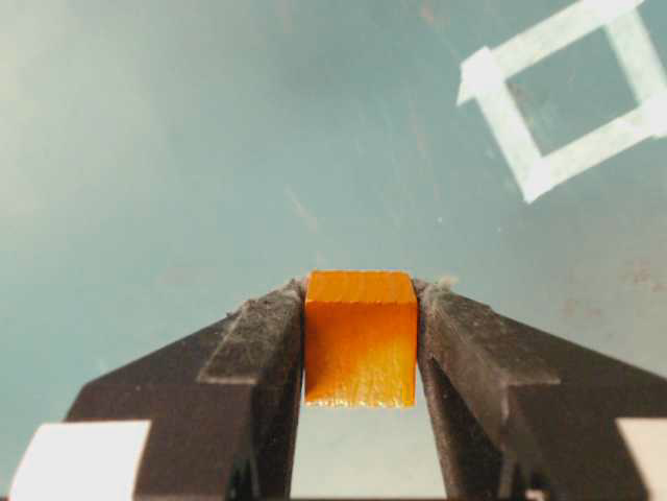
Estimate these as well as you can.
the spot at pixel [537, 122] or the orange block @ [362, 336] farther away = the spot at pixel [537, 122]
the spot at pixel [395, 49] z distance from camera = 264 millimeters
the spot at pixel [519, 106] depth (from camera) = 266 millimeters
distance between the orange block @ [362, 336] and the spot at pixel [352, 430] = 185 millimeters
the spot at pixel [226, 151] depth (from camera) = 280 millimeters
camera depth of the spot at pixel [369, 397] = 136 millimeters
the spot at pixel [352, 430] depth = 308 millimeters
